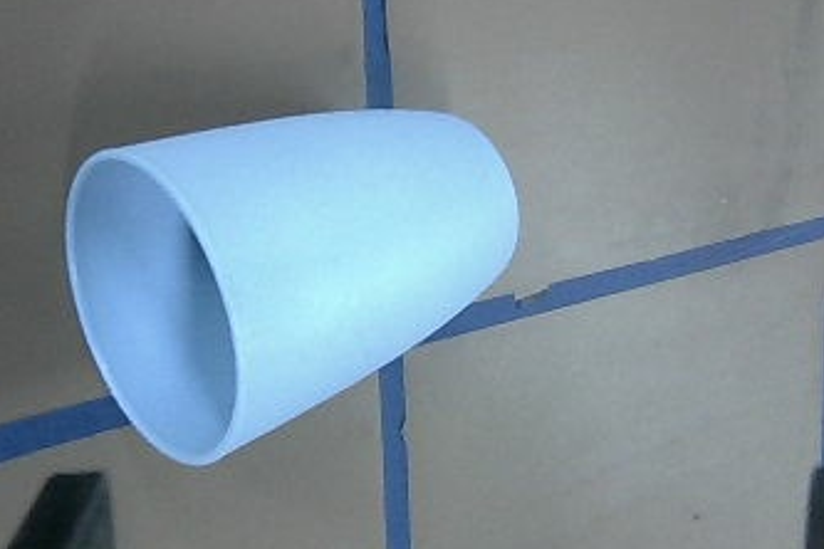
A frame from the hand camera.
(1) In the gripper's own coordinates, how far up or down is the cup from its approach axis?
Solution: up 0.007 m
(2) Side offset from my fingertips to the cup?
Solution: left 0.039 m
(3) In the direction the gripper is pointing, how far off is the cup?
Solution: 0.107 m
